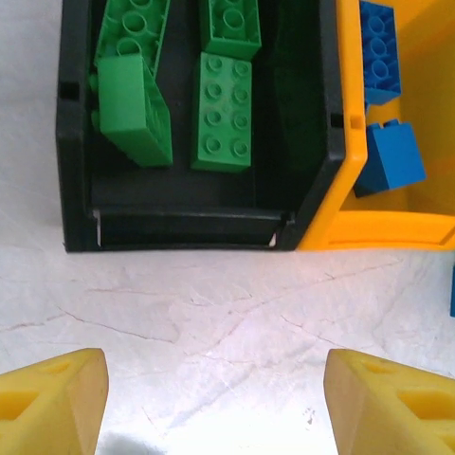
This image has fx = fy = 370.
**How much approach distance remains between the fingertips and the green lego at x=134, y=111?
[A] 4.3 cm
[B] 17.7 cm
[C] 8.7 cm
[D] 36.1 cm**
C

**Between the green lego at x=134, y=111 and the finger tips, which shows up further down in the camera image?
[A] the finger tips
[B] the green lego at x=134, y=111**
A

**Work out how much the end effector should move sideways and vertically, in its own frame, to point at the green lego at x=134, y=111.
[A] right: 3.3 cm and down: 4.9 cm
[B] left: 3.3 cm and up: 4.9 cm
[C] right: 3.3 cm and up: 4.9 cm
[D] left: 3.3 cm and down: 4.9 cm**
B

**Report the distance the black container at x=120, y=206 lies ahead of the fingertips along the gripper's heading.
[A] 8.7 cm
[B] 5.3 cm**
A

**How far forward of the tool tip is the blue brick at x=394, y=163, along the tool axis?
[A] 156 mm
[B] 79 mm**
A

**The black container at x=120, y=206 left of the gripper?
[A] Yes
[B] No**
A

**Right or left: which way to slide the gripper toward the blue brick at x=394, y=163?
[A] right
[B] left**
A

